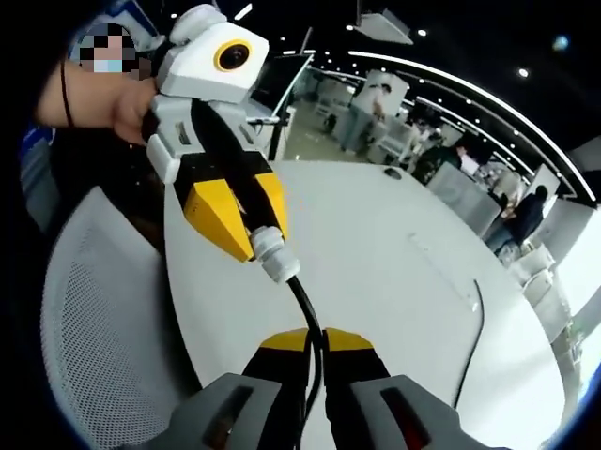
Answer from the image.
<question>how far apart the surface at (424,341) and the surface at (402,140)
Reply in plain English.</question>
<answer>I get 293.2 centimetres.</answer>
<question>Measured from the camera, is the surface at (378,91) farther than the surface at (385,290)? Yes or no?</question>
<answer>Yes</answer>
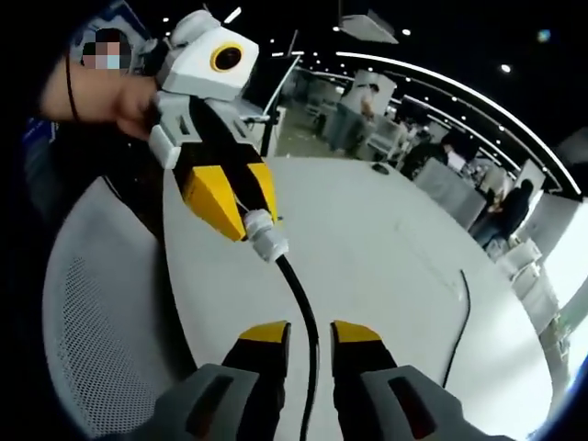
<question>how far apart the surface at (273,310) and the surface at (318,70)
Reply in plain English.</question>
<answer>I get 630.5 centimetres.</answer>
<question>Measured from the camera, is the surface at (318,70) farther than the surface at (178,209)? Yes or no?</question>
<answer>Yes</answer>
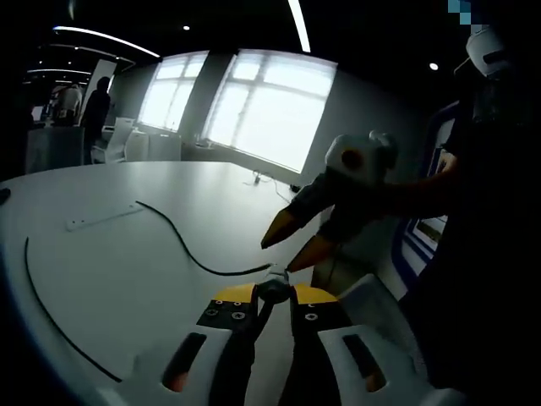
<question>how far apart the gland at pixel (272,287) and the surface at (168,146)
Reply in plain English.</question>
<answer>I get 203.9 centimetres.</answer>
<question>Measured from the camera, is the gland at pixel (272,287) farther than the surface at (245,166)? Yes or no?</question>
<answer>No</answer>
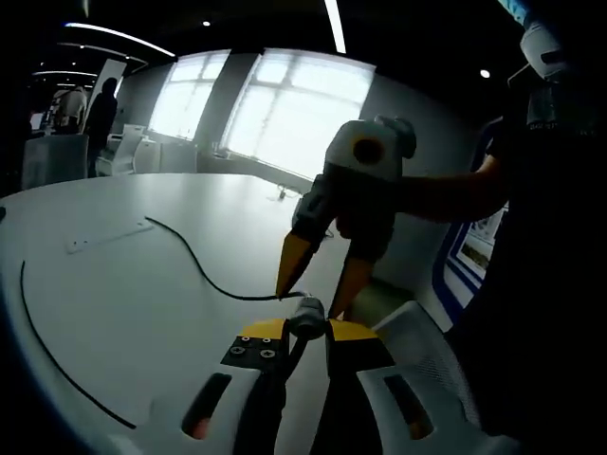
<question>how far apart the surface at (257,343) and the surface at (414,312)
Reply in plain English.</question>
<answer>I get 29.9 centimetres.</answer>
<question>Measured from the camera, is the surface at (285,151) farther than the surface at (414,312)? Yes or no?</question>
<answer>Yes</answer>
